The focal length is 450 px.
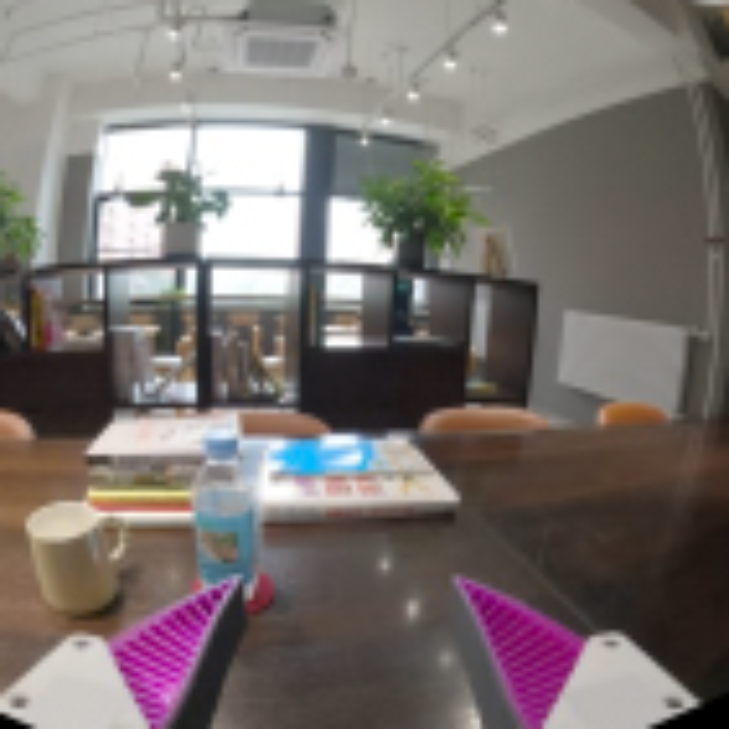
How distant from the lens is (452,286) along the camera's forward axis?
2.079m

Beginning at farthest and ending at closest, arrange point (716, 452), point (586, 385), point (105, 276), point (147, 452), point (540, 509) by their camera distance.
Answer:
1. point (586, 385)
2. point (105, 276)
3. point (716, 452)
4. point (540, 509)
5. point (147, 452)

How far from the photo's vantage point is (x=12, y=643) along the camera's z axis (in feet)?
0.825

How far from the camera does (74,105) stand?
4319 mm

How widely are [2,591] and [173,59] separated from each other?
596.1cm

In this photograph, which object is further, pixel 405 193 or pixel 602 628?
pixel 405 193

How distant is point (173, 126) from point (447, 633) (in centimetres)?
661.0

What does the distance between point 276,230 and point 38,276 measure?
471.5cm

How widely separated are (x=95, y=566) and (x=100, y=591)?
3.0 cm

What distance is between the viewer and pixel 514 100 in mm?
4751

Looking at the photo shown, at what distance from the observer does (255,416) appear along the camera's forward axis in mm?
998

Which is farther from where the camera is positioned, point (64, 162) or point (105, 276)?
point (64, 162)

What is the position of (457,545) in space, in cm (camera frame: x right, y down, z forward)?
(12.2, 22.8, 53.9)

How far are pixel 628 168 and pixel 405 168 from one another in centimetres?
371.1

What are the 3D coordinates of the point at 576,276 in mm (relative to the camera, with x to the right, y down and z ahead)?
(2046, -884, 3985)

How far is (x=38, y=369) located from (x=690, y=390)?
3.815 metres

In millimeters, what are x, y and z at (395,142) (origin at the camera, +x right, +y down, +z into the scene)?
(490, -3336, 6178)

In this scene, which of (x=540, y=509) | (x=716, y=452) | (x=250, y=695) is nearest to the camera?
(x=250, y=695)

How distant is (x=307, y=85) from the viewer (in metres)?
5.190

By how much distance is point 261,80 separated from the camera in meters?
5.012

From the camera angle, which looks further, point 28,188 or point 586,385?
point 28,188

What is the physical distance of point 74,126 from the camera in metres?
4.633

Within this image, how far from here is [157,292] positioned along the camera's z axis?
5320 mm
